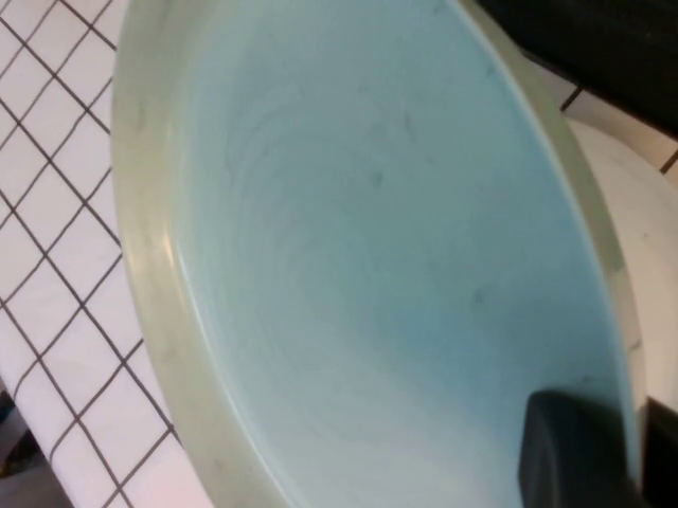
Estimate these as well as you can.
| the point at (485, 377) z-depth (cm) | 13 |
| viewer distance to the point at (392, 234) (cm) | 15 |
| camera depth of the point at (391, 333) (cm) | 16 |
| more distant: the point at (434, 340) or the point at (536, 344) | point at (434, 340) |
| camera depth of the point at (426, 368) (cm) | 15 |
| camera-to-point at (374, 363) distance (cm) | 17 |
| real distance the point at (536, 344) to the point at (374, 363) (cm) | 5 |
